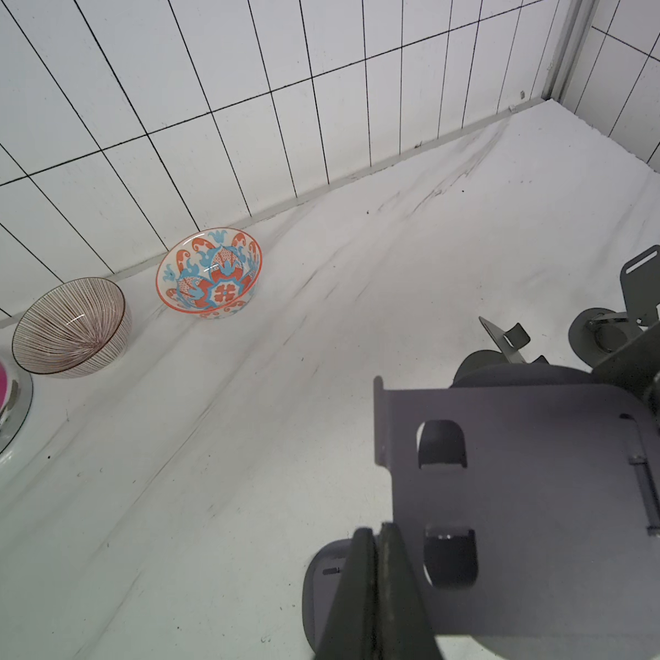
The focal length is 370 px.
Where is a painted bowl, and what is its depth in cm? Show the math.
Pixel: (209, 269)
Edge pixels: (166, 256), (255, 285)
Size in the image = sqrt((255 - 166)^2 + (285 - 256)^2) = 94 px
Actual size ≈ 11.0 cm
Depth = focal length * actual size / size in the image = 370 * 11.0 / 94 = 43.3 cm
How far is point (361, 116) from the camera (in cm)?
55.0
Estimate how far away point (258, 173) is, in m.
0.537
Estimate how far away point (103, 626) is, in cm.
30.5
